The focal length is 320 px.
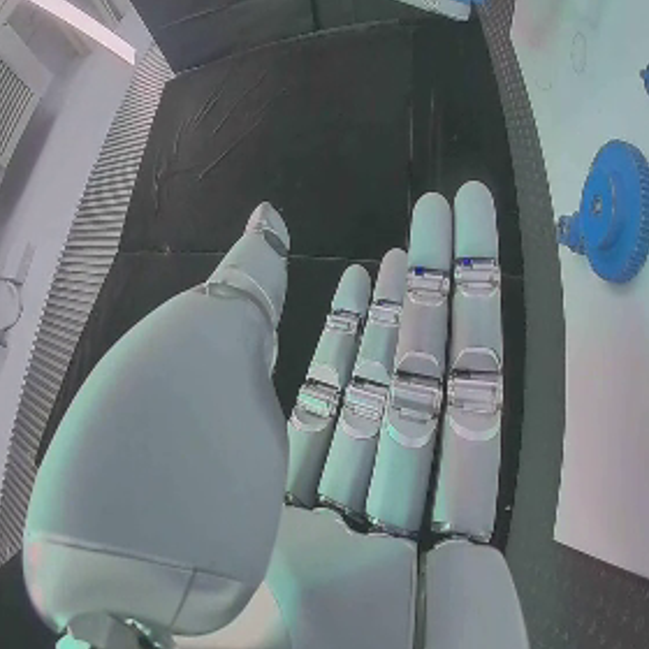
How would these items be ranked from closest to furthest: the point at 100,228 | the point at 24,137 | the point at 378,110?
the point at 378,110
the point at 100,228
the point at 24,137

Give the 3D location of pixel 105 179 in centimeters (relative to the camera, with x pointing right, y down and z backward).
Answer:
(-93.2, -52.4, -107.9)

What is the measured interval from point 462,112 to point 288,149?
0.489 m

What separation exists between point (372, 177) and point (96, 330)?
963 mm

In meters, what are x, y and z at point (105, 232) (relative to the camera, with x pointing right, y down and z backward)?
(-0.852, -0.300, -1.008)

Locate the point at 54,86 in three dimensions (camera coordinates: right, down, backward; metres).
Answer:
(-1.807, -1.394, -1.389)

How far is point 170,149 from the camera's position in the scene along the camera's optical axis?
96.6 cm

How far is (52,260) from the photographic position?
1073mm

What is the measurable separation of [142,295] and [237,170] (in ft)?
1.418

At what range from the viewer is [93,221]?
1.042 meters

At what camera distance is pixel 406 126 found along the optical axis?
77.3 centimetres

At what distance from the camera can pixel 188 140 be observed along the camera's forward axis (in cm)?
95.0

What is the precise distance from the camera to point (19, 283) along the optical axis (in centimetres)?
111.9

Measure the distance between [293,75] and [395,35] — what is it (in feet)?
1.149

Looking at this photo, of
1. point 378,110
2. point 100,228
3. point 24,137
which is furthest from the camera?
point 24,137

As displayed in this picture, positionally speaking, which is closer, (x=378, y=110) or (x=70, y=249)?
(x=378, y=110)

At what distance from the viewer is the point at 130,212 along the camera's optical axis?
3.133 ft

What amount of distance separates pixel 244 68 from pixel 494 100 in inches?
32.50

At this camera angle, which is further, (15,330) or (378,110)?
(15,330)

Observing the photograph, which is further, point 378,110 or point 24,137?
point 24,137

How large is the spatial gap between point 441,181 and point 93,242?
1.251 m

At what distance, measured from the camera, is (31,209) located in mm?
1211

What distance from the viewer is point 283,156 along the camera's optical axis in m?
0.836
